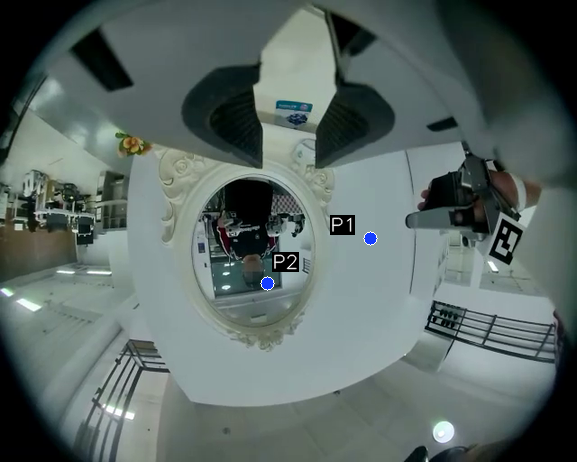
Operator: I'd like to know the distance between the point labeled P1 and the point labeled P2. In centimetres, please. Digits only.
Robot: 63.3
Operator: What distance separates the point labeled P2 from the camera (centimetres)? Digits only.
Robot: 50.9
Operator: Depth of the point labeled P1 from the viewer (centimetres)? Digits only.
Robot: 73.4
